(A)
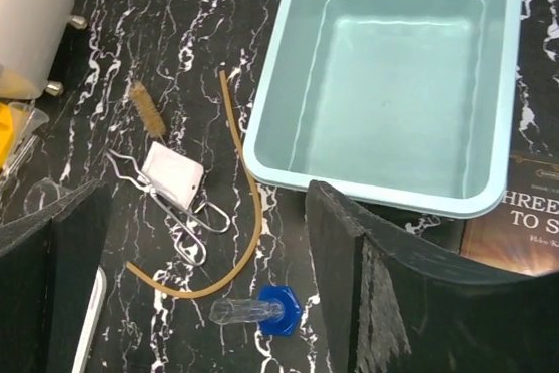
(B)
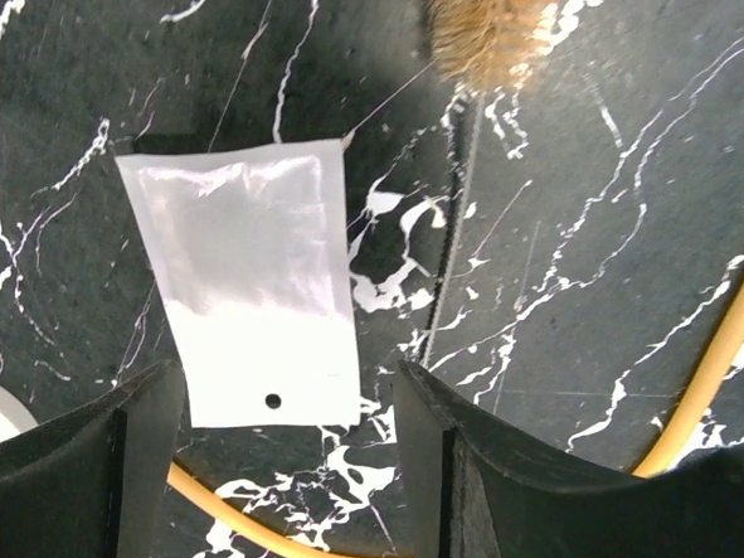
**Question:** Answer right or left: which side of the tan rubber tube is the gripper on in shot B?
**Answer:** left

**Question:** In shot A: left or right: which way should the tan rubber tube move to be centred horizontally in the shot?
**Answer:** right

